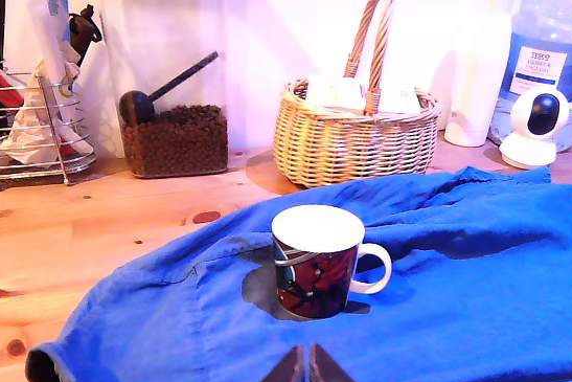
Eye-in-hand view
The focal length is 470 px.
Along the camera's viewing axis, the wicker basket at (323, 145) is 0.588 metres out.
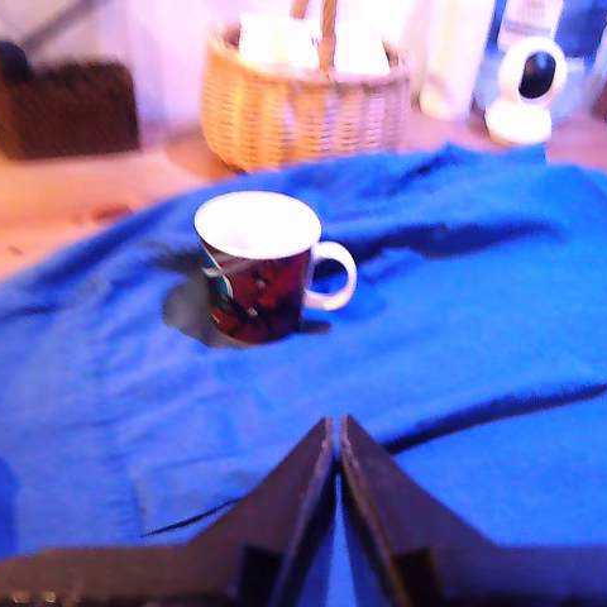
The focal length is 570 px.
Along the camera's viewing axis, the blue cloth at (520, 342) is 0.418 metres out.
